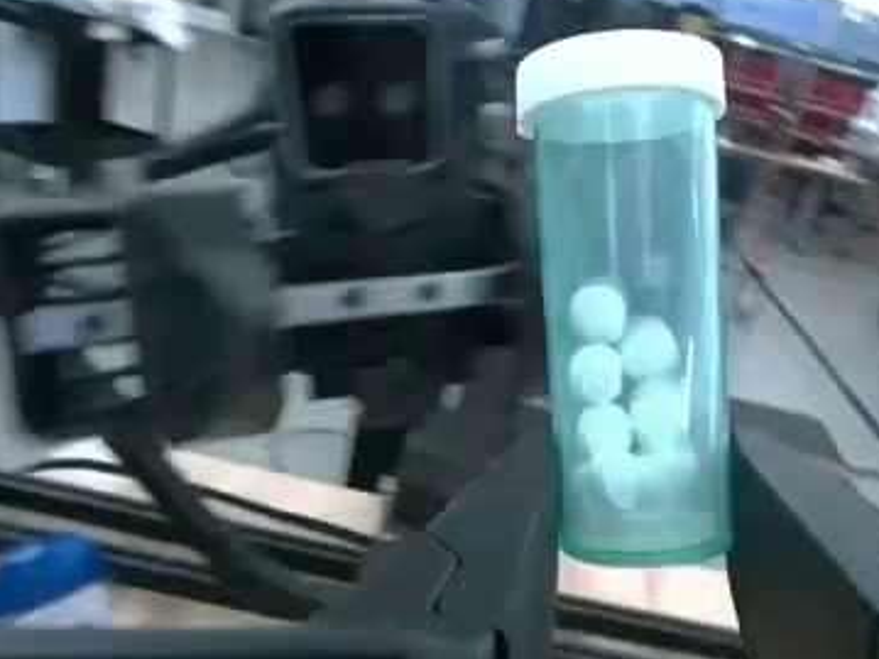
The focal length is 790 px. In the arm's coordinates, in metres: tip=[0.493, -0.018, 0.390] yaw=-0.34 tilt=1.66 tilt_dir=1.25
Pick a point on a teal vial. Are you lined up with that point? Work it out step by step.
Teal vial: pixel (628, 305)
Spot straight below the gripper: (629, 464)
Gap right in the image ≈ -0.007 m
Gap up in the image ≈ -0.005 m (measured parallel to the ground, though from here the point appears above the landing spot)
Image right, in the arm's axes = (cos(yaw), sin(yaw)) = (cos(-0.34), sin(-0.34)) = (0.943, -0.333)
Image up, in the arm's axes = (-sin(yaw), cos(yaw)) = (0.333, 0.943)
Move = gap right * image right + gap up * image up = -0.007 * (0.943, -0.333) + (-0.005) * (0.333, 0.943) = (-0.008, -0.002) m
Goal = tip + move = (0.493, -0.018) + (-0.008, -0.002) = (0.485, -0.020) m
Distance to move = sqrt((-0.008)^2 + (-0.002)^2) = 0.008 m
Lined up (within 0.02 m)? 0.008 < 0.02, so yes
